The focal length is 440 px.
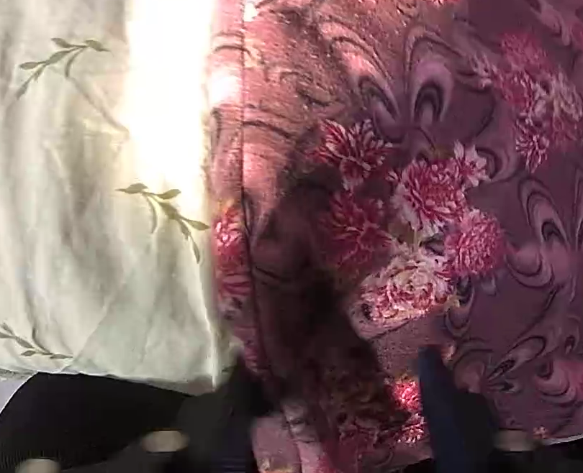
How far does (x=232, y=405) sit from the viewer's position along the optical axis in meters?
0.09

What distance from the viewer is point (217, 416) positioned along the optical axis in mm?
86

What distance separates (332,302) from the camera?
0.12m

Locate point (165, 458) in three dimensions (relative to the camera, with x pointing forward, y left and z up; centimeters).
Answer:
(6.7, 2.3, -3.8)

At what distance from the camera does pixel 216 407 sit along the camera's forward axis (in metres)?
0.09

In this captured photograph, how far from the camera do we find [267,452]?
0.10m

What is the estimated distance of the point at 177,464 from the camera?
0.07m

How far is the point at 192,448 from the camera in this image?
74 millimetres

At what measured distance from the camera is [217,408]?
0.09 m

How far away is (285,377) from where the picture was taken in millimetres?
108
